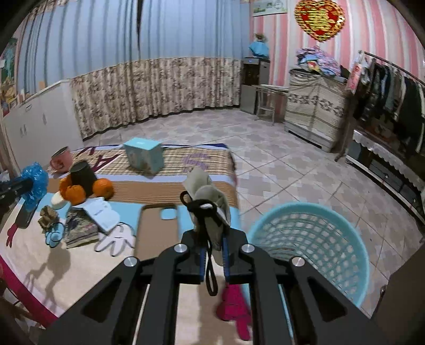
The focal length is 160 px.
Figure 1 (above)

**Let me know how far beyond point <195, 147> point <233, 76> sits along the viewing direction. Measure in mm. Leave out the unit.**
2029

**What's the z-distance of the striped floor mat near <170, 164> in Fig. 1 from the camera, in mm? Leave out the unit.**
425

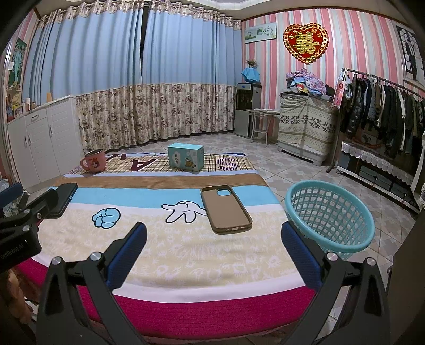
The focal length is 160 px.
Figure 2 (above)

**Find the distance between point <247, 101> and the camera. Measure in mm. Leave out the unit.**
2711

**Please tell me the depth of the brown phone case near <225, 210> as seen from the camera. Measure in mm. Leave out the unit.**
324

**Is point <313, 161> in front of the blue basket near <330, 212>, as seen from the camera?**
No

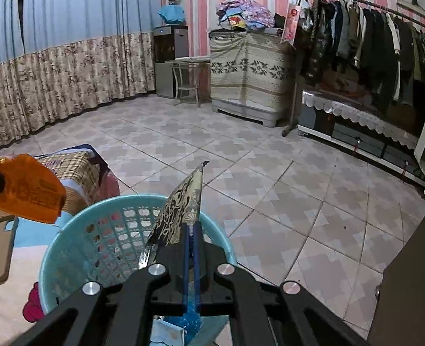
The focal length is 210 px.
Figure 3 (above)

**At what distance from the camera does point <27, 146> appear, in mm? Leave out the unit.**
1533

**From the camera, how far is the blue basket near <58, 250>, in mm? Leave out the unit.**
215

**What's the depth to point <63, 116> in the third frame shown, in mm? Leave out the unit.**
2046

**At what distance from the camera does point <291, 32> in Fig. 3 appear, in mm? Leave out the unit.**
1310

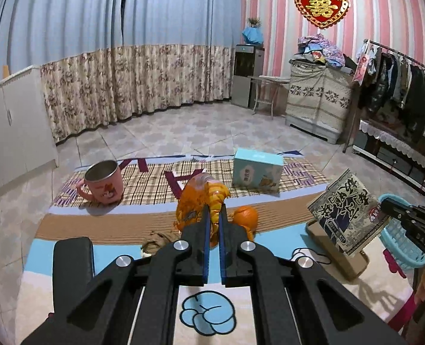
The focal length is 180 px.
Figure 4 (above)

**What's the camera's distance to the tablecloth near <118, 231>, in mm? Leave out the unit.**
283

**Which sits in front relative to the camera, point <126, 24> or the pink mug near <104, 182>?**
pink mug near <104, 182>

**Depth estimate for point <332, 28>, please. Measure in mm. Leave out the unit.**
1447

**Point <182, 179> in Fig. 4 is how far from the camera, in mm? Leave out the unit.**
419

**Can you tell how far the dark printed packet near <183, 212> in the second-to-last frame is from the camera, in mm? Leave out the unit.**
153

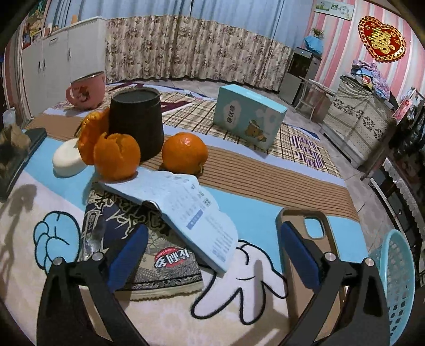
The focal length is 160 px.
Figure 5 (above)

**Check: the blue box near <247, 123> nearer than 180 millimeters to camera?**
No

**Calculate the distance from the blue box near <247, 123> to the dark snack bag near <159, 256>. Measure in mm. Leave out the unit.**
215

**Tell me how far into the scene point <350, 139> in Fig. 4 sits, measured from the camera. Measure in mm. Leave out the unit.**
1818

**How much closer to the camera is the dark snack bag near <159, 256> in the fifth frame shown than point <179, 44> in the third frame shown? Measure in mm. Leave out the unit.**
2271

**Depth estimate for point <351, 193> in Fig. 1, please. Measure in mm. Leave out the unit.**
1009

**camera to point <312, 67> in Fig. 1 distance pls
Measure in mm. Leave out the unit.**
1287

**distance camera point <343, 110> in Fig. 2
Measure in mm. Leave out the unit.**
1454

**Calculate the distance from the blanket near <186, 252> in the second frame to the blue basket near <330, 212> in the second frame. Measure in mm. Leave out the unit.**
425

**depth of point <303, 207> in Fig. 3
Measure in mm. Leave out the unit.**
1030

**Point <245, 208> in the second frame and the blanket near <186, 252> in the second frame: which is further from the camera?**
point <245, 208> in the second frame

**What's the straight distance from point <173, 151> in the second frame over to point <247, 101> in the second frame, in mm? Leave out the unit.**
2648

